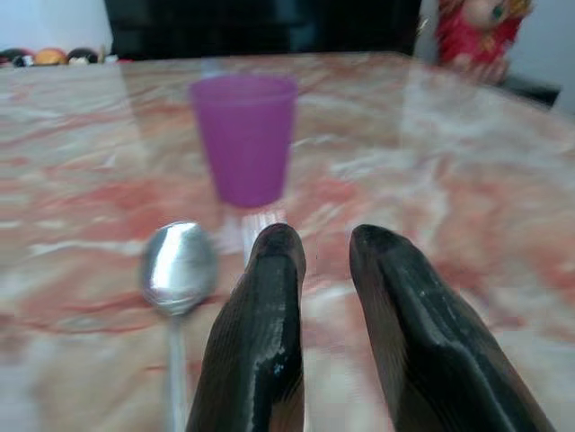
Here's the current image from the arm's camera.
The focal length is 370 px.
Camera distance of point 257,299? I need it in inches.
2.6
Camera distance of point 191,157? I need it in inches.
13.3
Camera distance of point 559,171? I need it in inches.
12.0
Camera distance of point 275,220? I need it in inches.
9.7
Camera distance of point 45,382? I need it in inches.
6.0
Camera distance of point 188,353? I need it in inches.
6.4
